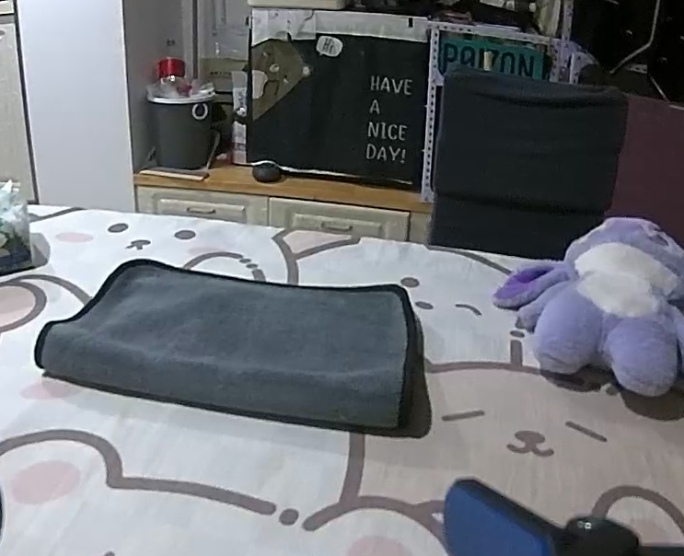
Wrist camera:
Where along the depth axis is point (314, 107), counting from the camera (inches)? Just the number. 91.3
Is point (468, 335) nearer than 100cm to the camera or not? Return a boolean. True
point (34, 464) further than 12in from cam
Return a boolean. True
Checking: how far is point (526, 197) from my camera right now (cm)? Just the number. 138.0
